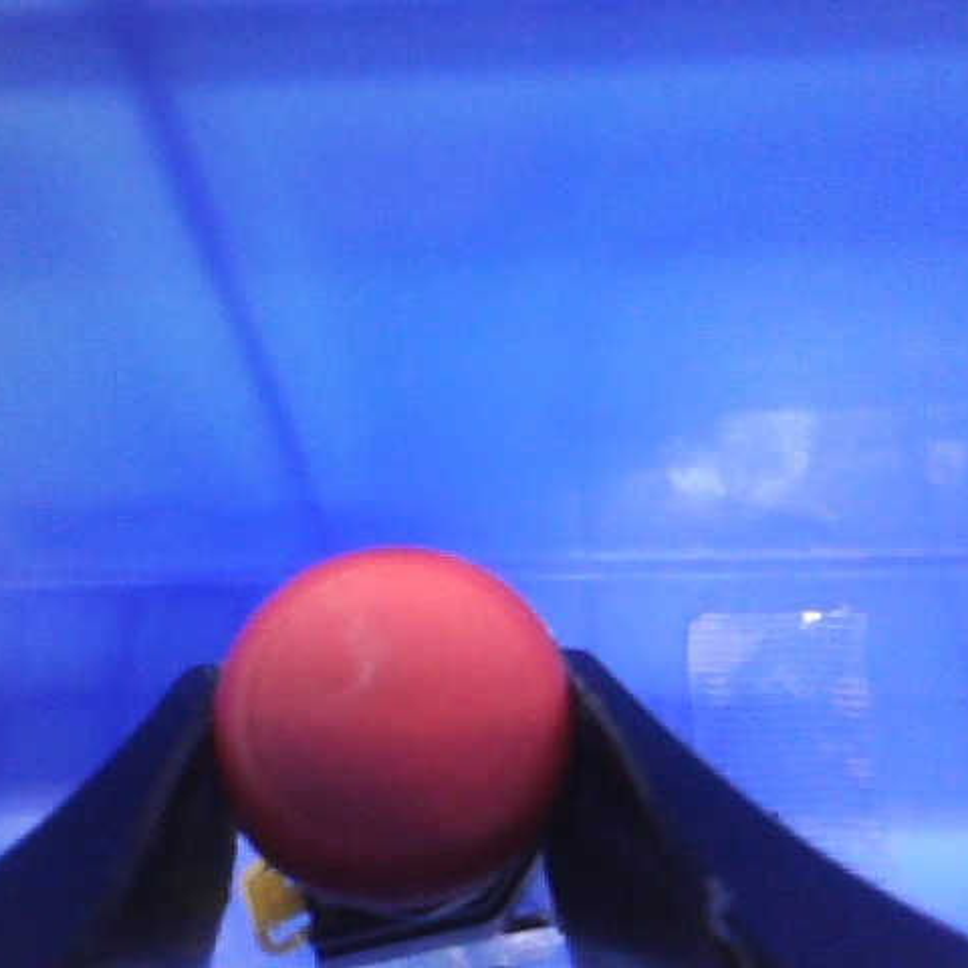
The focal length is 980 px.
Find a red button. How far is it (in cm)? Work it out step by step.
Pixel: (390, 704)
Edge pixels: (392, 549), (392, 906)
Span in pixels = 906 - 549 = 357 px
True span ≈ 3.5 cm
Depth = focal length * true span / span in pixels = 980 * 3.5 / 357 = 9.6 cm
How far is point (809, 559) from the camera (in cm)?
16.6
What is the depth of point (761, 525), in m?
0.153
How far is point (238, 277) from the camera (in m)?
0.103
